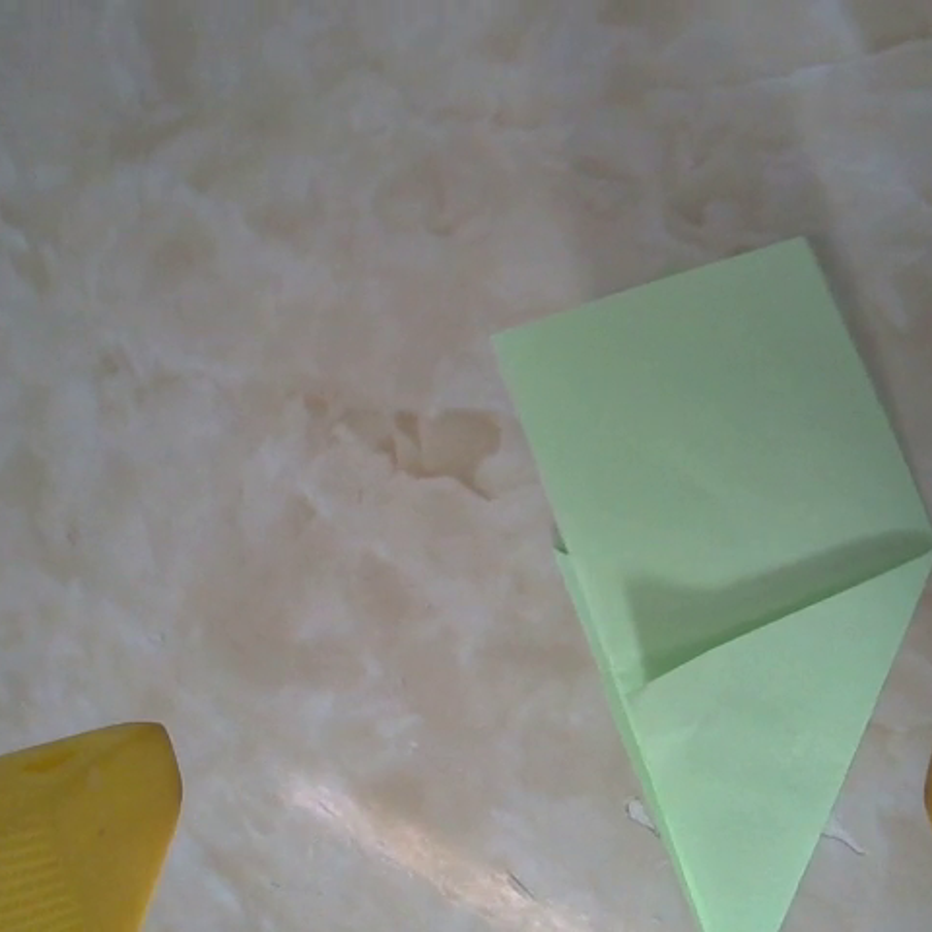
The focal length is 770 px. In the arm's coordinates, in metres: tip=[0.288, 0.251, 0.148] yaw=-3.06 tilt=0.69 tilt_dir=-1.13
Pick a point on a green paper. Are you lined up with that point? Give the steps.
Green paper: at (746, 529)
Where the gripper would land, going straight down: (673, 683)
Gap right in the picture ≈ 0.021 m
Gap up in the picture ≈ 0.042 m
Picture right, in the arm's axes = (cos(yaw), sin(yaw)) = (cos(-3.06), sin(-3.06)) = (-0.997, -0.082)
Picture up, in the arm's axes = (-sin(yaw), cos(yaw)) = (0.082, -0.997)
Move = gap right * picture right + gap up * picture up = 0.021 * (-0.997, -0.082) + 0.042 * (0.082, -0.997) = (-0.017, -0.044) m
Target = tip + move = (0.288, 0.251) + (-0.017, -0.044) = (0.271, 0.207) m
Length of the move = sqrt((-0.017)^2 + (-0.044)^2) = 0.047 m
Lined up (within 0.02 m)? 0.047 >= 0.02, so no
